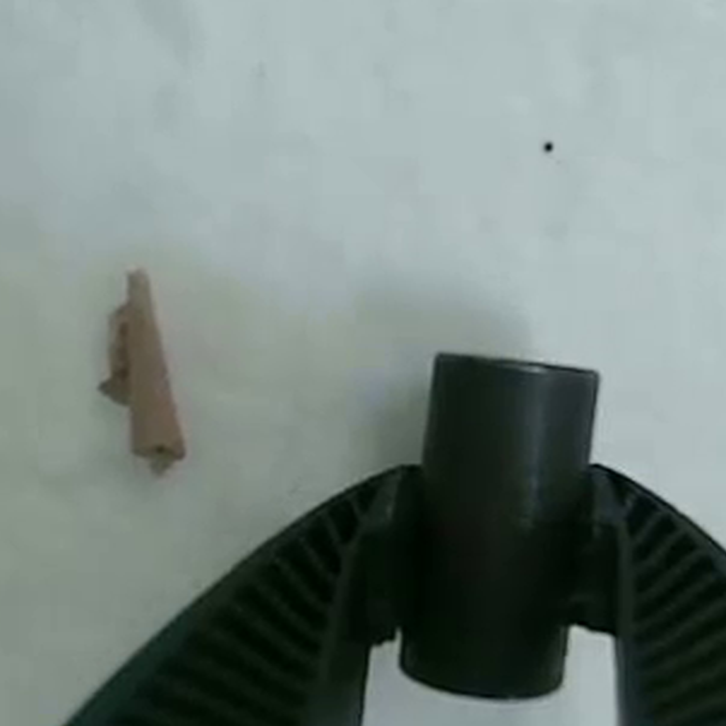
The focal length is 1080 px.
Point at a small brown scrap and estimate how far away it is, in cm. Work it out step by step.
Location: (145, 376)
Edge pixels: (118, 306), (154, 470)
Span in pixels = sqrt((154 - 118)**2 + (470 - 306)**2) = 168 px
Physical span ~ 1.9 cm
Depth = focal length * physical span / span in pixels = 1080 * 1.9 / 168 = 12.2 cm
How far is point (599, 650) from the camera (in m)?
0.133
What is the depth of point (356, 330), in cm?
12.5
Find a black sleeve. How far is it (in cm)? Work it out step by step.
Location: (501, 469)
Edge pixels: (477, 695), (521, 361)
Span in pixels = sqrt((521 - 477)**2 + (695 - 361)**2) = 337 px
Physical span ~ 3.6 cm
Depth = focal length * physical span / span in pixels = 1080 * 3.6 / 337 = 11.5 cm
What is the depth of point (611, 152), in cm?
12.5
